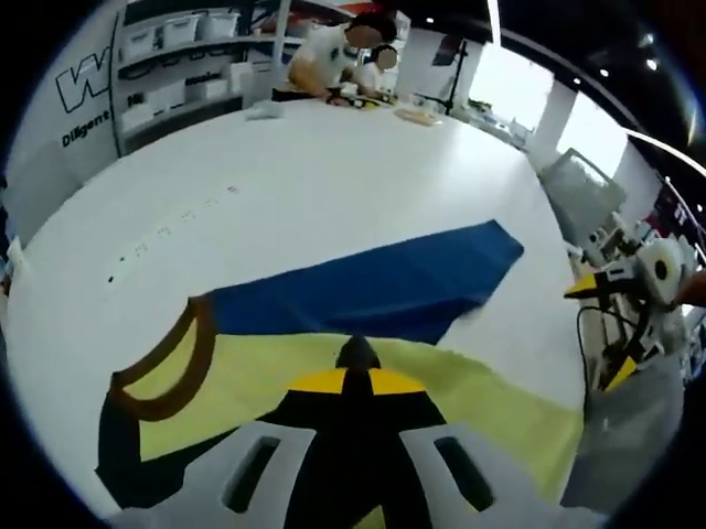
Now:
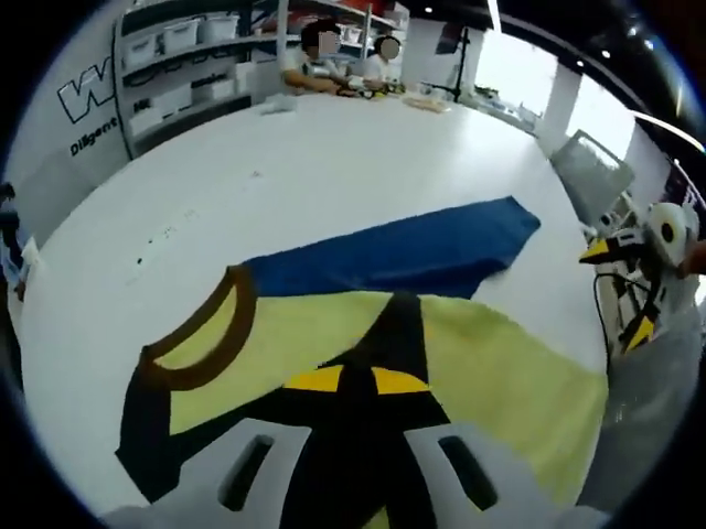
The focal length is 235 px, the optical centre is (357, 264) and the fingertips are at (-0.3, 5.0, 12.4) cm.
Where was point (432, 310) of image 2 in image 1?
[394, 354]
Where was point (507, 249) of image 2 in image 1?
[486, 281]
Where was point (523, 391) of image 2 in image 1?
[497, 432]
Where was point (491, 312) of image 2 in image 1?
[457, 358]
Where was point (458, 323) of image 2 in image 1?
[422, 369]
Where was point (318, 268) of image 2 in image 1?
[281, 303]
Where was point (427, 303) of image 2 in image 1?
[388, 347]
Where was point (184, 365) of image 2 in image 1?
[150, 397]
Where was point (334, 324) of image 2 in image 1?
[293, 365]
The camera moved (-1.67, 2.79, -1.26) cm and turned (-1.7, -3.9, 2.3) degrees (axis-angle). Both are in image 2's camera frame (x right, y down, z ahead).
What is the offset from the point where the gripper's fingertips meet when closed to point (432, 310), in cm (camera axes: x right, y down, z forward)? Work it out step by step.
Match in image 1: (394, 354)
Lens distortion: too large to triangulate
Estimated depth ≈ 18.8 cm
Right of the camera ≈ 6.3 cm
Down from the camera ≈ 3.9 cm
From the fingertips = (right, down, depth) - fingertips = (6.3, 3.9, 18.8) - (-0.3, 5.0, 12.4) = (6.6, -1.1, 6.4) cm
Would closing now pinch that exact spot? no
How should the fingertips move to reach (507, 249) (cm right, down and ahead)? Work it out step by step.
Match in image 1: (486, 281)
Lens distortion: too large to triangulate
Estimated depth ≈ 26.2 cm
Right of the camera ≈ 19.7 cm
Down from the camera ≈ -1.9 cm
From the fingertips = (right, down, depth) - fingertips = (19.7, -1.9, 26.2) - (-0.3, 5.0, 12.4) = (20.0, -6.9, 13.8) cm
Would closing now pinch that exact spot? no
